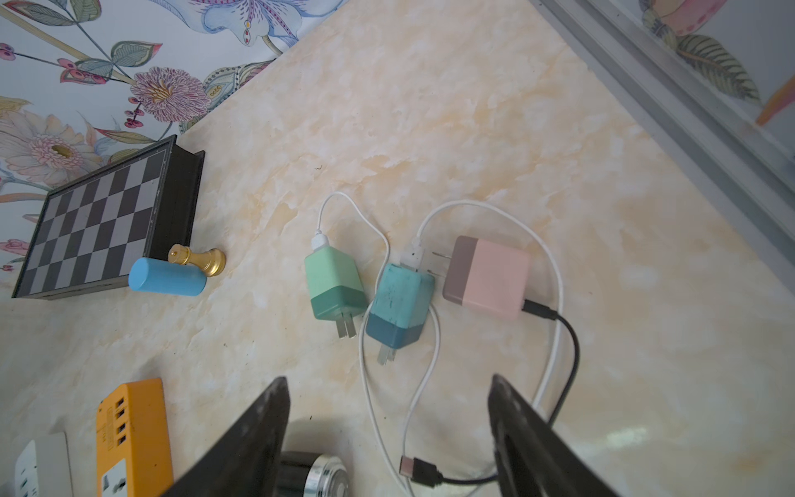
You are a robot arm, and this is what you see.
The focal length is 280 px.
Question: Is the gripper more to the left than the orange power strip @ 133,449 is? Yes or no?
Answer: no

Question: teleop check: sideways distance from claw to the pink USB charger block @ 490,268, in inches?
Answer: right: 2.4 inches

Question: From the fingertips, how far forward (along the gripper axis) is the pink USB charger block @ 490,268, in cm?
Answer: approximately 8.3 centimeters

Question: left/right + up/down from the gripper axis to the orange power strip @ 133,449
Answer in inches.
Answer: left: 8.9 inches, down: 7.0 inches

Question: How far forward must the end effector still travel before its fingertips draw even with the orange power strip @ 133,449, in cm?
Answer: approximately 7.7 centimeters

